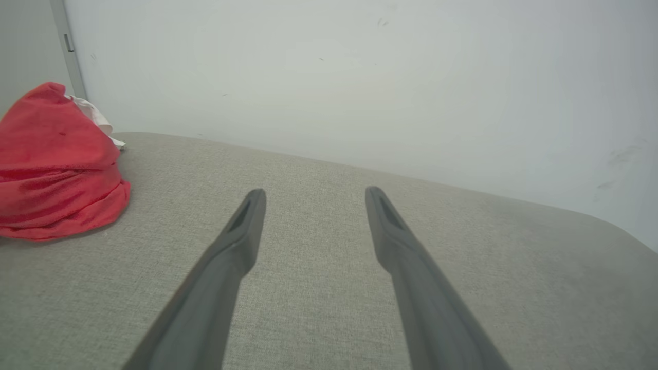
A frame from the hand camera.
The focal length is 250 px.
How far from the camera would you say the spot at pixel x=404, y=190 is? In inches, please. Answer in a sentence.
Measured from the camera, the spot at pixel x=404, y=190 is 17.0 inches away.
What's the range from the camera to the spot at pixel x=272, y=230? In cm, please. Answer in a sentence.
From the lens, the spot at pixel x=272, y=230 is about 28.3 centimetres away.
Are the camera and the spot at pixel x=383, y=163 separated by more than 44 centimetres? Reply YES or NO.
YES.
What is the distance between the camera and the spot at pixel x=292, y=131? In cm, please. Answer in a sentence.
The spot at pixel x=292, y=131 appears at a camera distance of 62.6 centimetres.
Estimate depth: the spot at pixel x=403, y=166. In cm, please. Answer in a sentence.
The distance from the camera to the spot at pixel x=403, y=166 is 66.2 centimetres.
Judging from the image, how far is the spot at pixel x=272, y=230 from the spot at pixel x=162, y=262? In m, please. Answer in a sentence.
distance from the spot at pixel x=272, y=230 to the spot at pixel x=162, y=262 is roughly 0.108 metres
